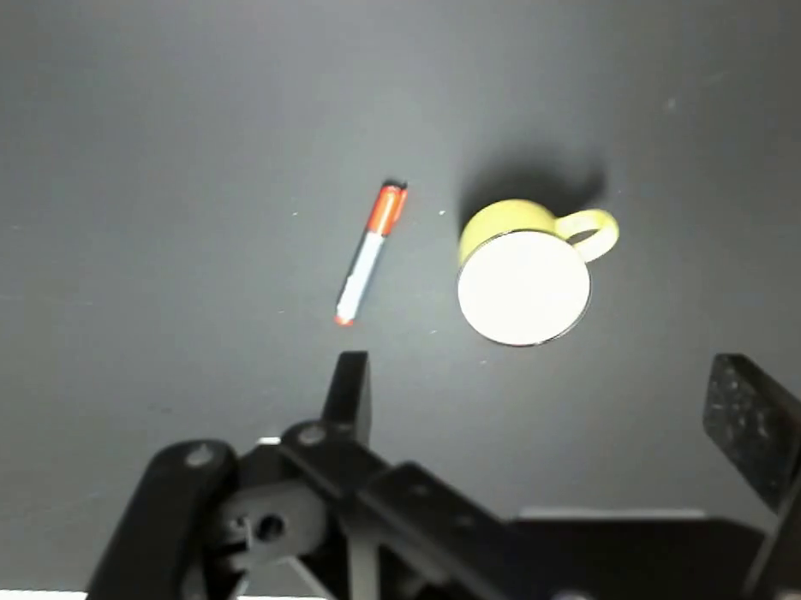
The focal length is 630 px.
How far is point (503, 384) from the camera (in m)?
0.600
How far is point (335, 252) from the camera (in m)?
0.536
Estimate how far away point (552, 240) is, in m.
0.436
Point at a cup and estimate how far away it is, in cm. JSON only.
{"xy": [522, 285], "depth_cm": 45.4}
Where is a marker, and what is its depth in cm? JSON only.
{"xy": [392, 191], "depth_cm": 50.2}
